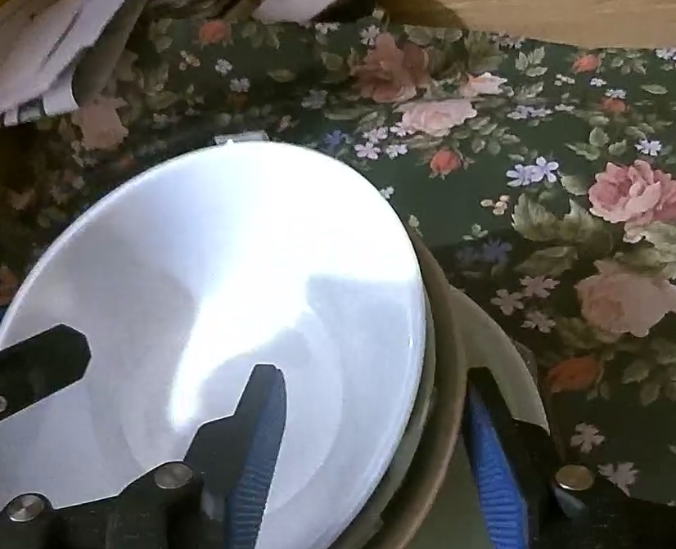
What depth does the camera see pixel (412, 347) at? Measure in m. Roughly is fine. around 0.11 m
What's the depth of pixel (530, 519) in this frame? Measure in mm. around 69 mm
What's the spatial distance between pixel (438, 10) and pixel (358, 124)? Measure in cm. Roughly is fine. around 14 cm
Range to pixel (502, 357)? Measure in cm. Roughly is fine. around 16 cm
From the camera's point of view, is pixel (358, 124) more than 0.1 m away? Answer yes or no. yes
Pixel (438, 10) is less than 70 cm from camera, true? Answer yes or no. yes
